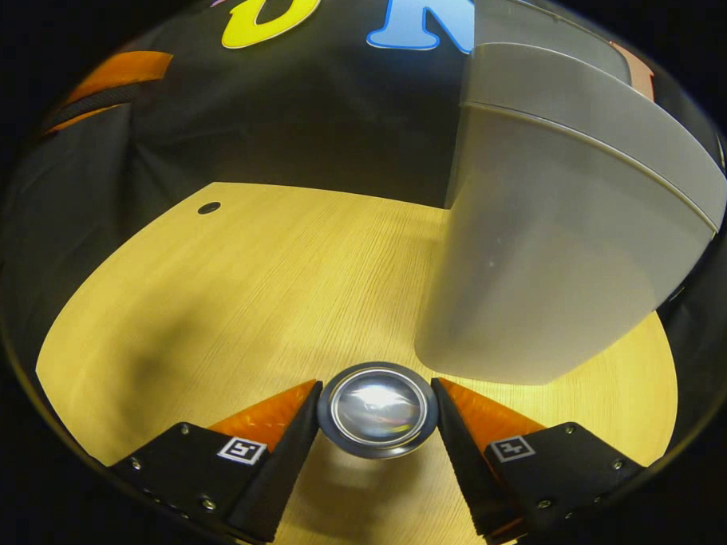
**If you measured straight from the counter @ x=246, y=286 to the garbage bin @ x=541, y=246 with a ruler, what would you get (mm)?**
Estimated: 324 millimeters.

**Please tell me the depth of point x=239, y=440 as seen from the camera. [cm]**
Roughly 6.8 centimeters from the viewpoint.

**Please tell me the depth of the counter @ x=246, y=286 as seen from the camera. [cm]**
31.4 centimeters, roughly.

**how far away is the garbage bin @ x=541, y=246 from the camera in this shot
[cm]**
11.0 centimeters.

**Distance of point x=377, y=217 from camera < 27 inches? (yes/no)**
Yes

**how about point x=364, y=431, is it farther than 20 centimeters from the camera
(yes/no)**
No

